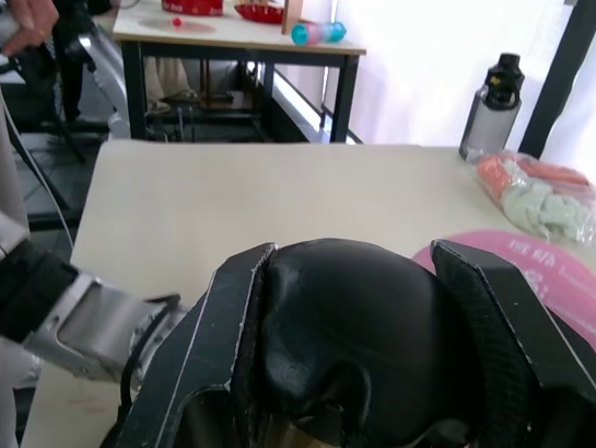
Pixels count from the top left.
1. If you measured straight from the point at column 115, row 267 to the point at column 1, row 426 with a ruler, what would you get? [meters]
Looks like 0.561 m.
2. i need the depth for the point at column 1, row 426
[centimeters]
Depth: 78.0 cm.
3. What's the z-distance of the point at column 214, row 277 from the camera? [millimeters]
I'd say 77 mm.
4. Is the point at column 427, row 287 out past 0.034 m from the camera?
yes
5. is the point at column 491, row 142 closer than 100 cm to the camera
yes
